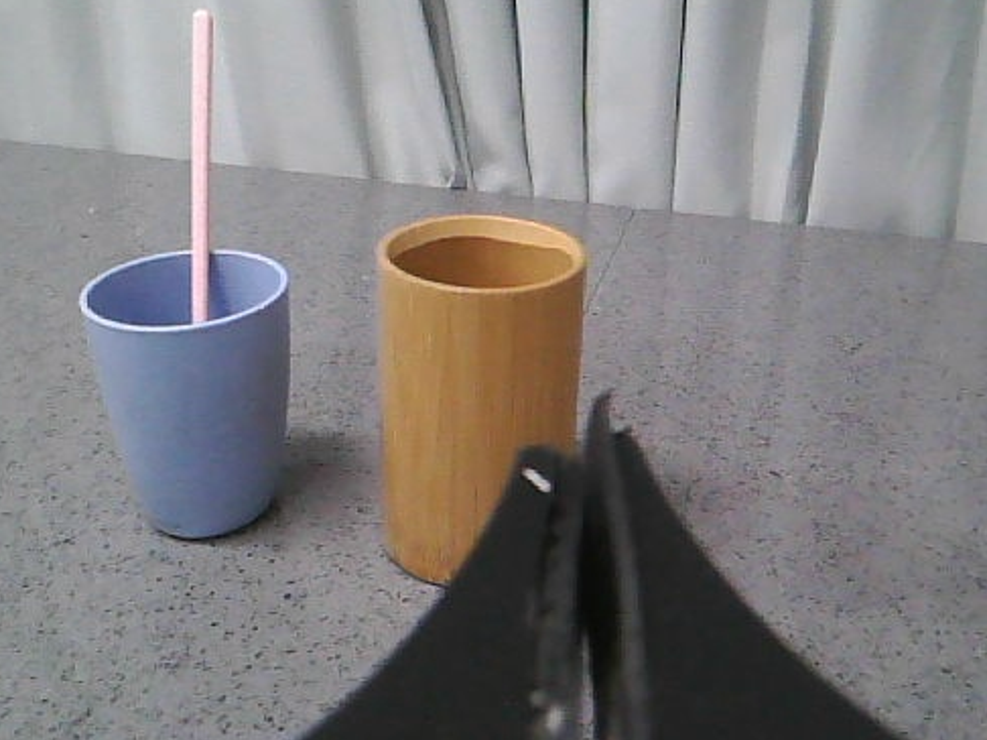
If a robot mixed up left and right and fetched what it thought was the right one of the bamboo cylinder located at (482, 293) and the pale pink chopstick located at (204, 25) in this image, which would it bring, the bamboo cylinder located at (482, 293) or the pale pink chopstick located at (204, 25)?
The pale pink chopstick
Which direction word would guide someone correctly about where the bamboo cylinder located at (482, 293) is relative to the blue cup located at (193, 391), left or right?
Right
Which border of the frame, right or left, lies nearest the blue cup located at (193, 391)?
Left
